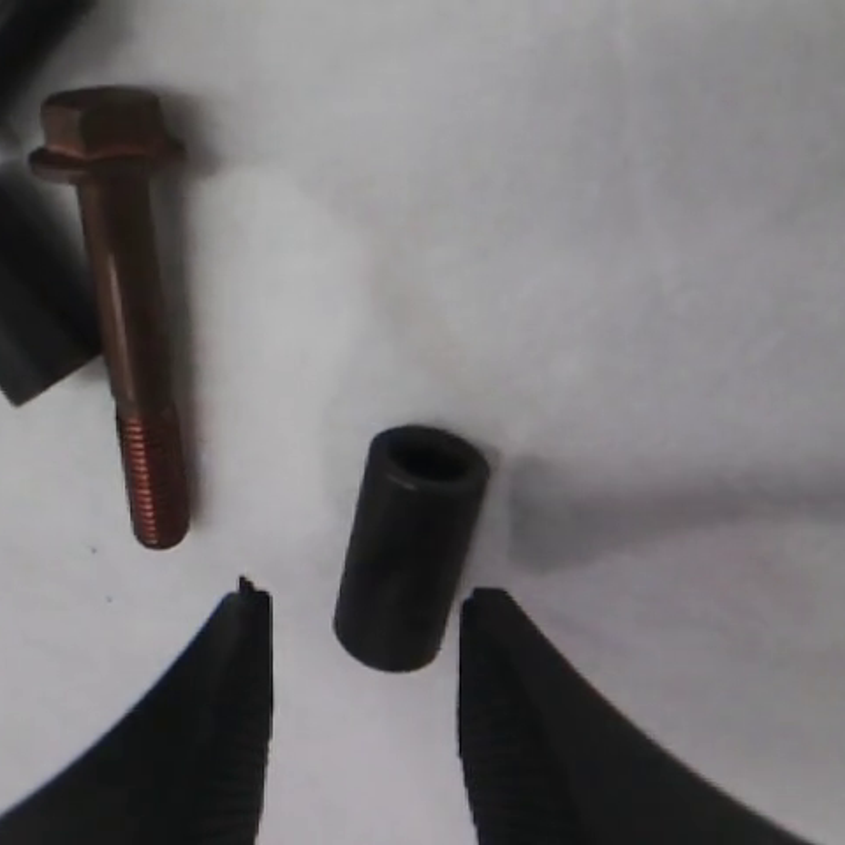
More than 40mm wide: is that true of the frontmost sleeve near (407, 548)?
no
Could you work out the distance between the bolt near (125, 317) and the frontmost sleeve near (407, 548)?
55mm
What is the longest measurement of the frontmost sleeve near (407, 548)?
39mm
